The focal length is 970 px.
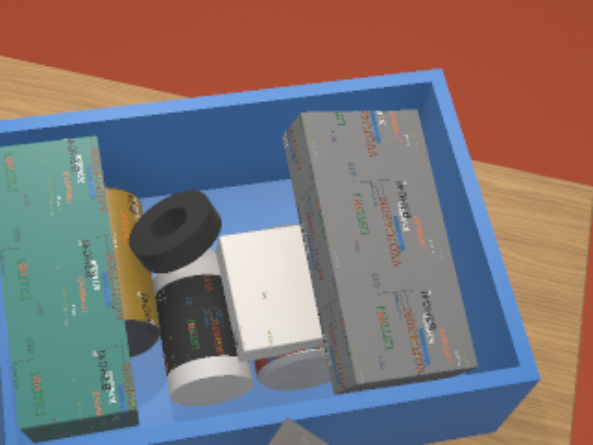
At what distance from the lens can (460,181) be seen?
2.364 ft

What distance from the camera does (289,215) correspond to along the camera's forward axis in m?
0.827

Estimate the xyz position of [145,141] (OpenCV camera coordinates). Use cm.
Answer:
(-11.7, -6.2, 75.3)

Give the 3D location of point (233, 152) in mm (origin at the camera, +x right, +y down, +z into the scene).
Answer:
(-51, -57, 791)

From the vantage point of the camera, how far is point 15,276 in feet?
2.049

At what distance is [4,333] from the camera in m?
0.757

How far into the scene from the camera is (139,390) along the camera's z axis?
29.19 inches

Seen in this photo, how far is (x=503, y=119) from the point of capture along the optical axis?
196.7 centimetres

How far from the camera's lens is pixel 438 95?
2.471 feet

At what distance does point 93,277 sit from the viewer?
2.070 feet

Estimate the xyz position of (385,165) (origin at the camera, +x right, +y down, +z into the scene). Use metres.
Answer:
(0.062, -0.040, 0.689)

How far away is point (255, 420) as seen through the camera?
616 millimetres
